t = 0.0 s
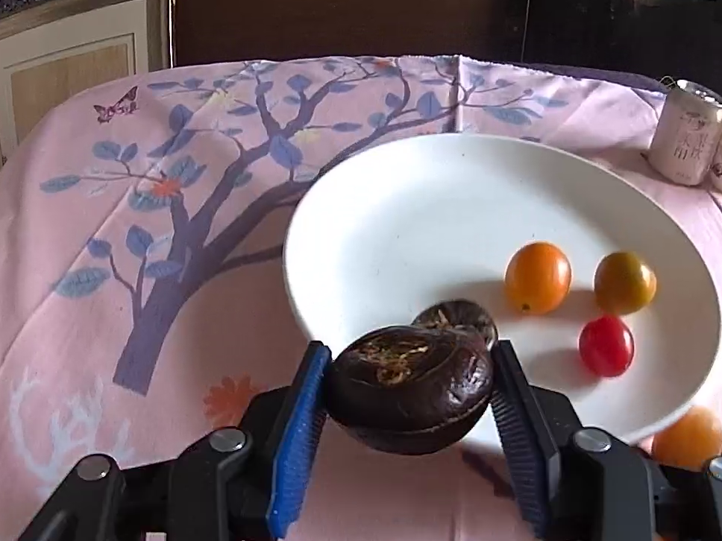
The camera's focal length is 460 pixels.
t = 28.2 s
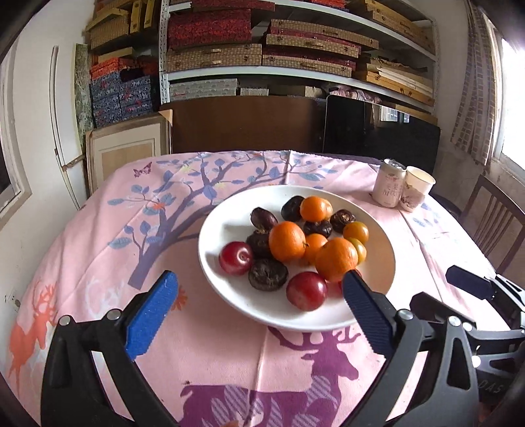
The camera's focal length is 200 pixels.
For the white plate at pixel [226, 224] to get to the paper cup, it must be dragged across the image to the right.
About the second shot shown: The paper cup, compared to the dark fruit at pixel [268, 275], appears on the right side in the image.
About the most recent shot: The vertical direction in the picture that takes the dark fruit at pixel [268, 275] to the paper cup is up.
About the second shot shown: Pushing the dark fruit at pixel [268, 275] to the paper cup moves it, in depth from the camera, farther
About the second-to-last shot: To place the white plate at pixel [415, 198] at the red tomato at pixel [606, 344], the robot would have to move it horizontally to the right in the image.
